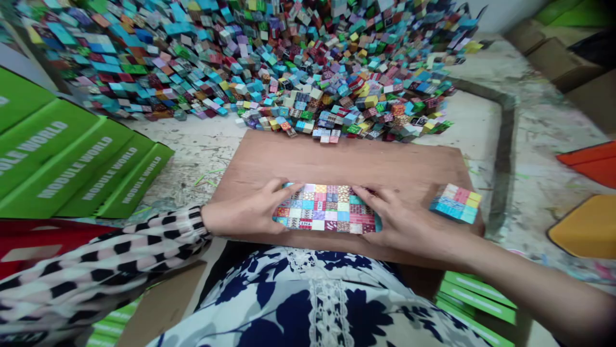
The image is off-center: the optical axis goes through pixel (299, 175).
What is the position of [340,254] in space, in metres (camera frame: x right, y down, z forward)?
(0.062, 0.159, 0.232)

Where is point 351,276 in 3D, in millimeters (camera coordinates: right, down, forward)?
(68, 172, 197)

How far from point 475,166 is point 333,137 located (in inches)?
13.23

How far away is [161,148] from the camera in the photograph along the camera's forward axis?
0.350 m

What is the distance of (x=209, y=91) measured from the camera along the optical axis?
39.6cm

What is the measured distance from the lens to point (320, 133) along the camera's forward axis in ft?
1.184

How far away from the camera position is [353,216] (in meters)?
0.255

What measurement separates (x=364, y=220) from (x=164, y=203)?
0.402 meters

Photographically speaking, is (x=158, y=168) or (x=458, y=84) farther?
(x=458, y=84)

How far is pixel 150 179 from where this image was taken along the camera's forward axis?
1.135 feet

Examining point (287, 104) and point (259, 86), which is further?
point (259, 86)

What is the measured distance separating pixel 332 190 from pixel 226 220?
0.177 m

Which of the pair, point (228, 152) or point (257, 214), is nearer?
point (257, 214)

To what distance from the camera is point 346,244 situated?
10.67 inches

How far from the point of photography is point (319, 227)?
0.815 ft

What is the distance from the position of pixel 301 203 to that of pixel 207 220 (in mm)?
143

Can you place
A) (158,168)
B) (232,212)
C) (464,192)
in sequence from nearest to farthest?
(232,212)
(464,192)
(158,168)

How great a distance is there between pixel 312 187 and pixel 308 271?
15.9 centimetres

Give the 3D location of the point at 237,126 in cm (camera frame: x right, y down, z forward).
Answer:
(-17.2, -17.8, 42.4)

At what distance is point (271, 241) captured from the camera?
282 millimetres

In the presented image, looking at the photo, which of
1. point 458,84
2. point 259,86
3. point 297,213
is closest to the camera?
point 297,213

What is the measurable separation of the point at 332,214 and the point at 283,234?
0.104 meters

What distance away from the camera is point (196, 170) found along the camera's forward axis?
359mm
